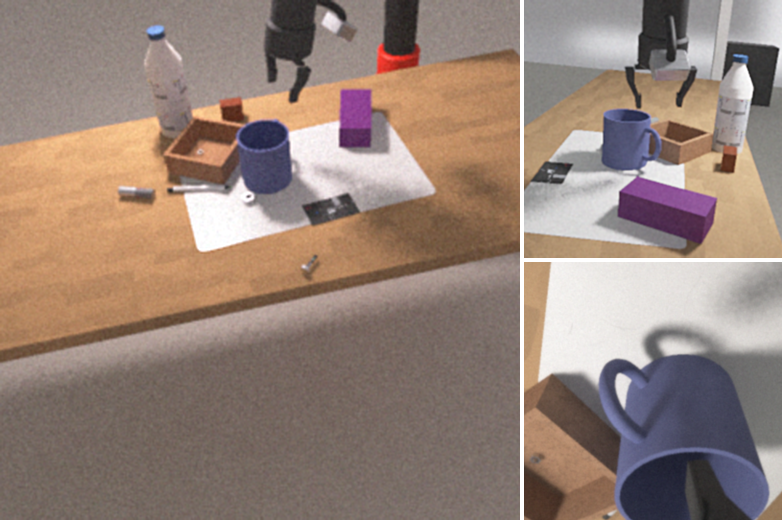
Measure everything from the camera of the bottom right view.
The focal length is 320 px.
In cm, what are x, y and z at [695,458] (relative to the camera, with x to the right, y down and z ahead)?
(3.5, 5.6, 26.8)

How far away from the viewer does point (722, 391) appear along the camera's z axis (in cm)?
21.3

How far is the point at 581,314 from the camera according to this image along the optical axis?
22.0cm

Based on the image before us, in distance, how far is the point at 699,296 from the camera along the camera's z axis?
212 millimetres

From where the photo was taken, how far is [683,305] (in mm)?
216

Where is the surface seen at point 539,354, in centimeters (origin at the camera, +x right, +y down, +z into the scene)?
(-8.7, -2.8, 24.0)

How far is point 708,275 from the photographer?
20.4cm

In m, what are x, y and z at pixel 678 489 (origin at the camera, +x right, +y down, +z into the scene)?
(0.020, 0.075, 0.246)

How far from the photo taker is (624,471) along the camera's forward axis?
17.7cm

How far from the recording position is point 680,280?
206mm

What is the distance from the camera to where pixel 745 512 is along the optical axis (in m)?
0.206

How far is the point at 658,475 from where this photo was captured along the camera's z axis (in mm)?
251
